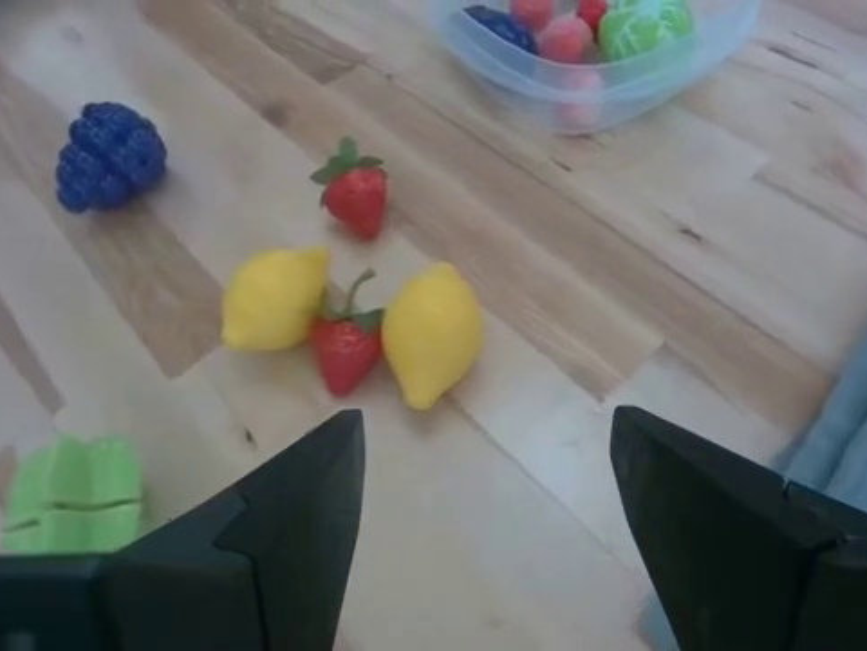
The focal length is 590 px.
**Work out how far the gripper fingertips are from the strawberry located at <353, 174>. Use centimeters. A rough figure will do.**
21 centimeters

